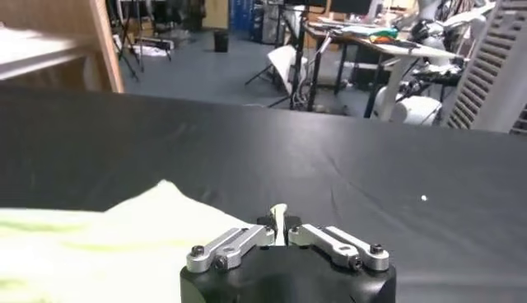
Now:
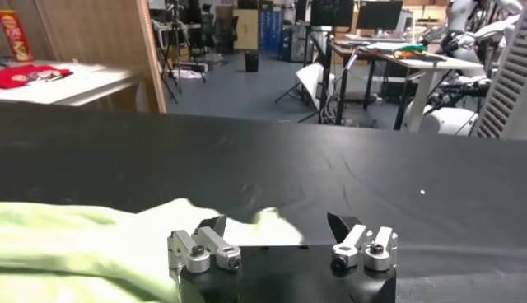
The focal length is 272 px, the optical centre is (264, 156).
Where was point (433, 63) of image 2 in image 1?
[408, 50]
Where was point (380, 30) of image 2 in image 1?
[352, 14]
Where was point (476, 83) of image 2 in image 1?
[448, 72]
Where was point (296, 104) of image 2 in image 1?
[266, 87]
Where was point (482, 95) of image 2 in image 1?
[452, 85]
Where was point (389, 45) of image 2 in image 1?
[364, 29]
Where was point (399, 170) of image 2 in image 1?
[394, 170]
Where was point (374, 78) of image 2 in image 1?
[345, 63]
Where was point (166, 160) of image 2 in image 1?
[104, 154]
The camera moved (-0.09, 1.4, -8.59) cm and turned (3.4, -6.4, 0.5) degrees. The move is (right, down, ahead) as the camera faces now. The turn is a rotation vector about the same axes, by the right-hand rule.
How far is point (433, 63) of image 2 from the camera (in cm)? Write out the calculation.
Match in image 1: (408, 50)
Lens distortion: small
With the camera's turn undone = (408, 50) rotated by (-3.4, 6.4, -0.5) degrees = (445, 60)
Shift in x = 445 - 433 = 12 px
Pixels from centre = 445 - 264 = 181 px
Depth = (focal length × move right - pixels from centre × move ahead) / shift = (272 × (-0.09) - 181 × (-8.59)) / 12 = (-24.48 - (-1554.79)) / 12 = 1530.31 / 12 = 127.5 cm
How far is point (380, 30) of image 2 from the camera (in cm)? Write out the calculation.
Match in image 1: (352, 14)
Lens distortion: small
With the camera's turn undone = (352, 14) rotated by (-3.4, 6.4, -0.5) degrees = (383, 28)
Shift in x = 383 - 380 = 3 px, too small to triangulate
Estimated depth ≈ 343.4 cm
